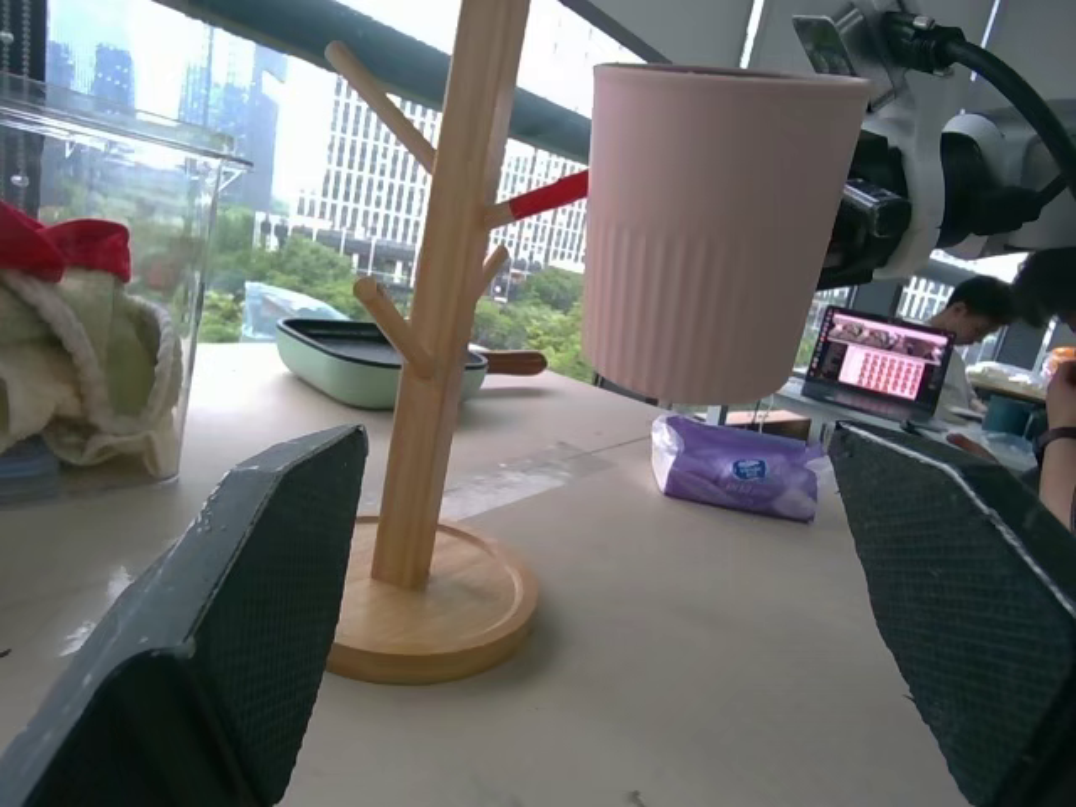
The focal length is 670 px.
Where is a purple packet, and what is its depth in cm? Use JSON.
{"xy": [740, 468], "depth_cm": 53.8}
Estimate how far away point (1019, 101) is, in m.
0.25
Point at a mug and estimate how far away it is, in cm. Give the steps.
Location: (706, 219)
Endpoints: (714, 403), (732, 69)
Span in pixels = √((732 − 714)² + (403 − 69)²) = 334 px
Real span ≈ 10.7 cm
Distance = focal length × real span / span in pixels = 670 × 10.7 / 334 = 21.5 cm
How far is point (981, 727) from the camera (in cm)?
6.5
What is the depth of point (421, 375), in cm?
25.7
